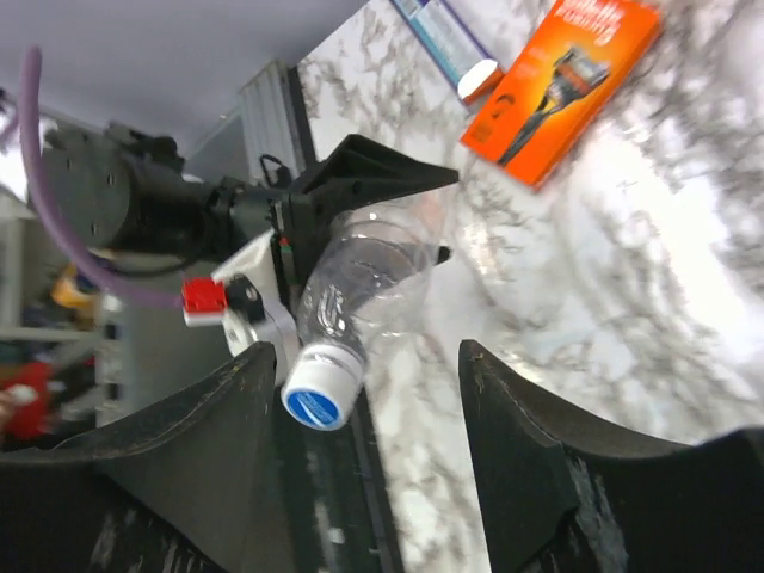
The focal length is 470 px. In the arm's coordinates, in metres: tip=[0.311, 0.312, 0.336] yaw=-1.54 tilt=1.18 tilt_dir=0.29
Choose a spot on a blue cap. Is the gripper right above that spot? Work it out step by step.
Blue cap: pixel (318, 398)
Going straight down, the gripper lands at: (572, 381)
Gap right in the image ≈ -0.050 m
Gap up in the image ≈ -0.014 m
Image right, in the arm's axes = (cos(yaw), sin(yaw)) = (cos(-1.54), sin(-1.54)) = (0.031, -1.000)
Image up, in the arm's axes = (-sin(yaw), cos(yaw)) = (1.000, 0.031)
Move = gap right × image right + gap up × image up = -0.050 × (0.031, -1.000) + (-0.014) × (1.000, 0.031) = (-0.016, 0.050) m
Target = tip + move = (0.311, 0.312) + (-0.016, 0.050) = (0.295, 0.362) m
Length of the move = √((-0.016)² + 0.050²) = 0.052 m
Lined up (within 0.02 m)? 0.052 ≥ 0.02, so no
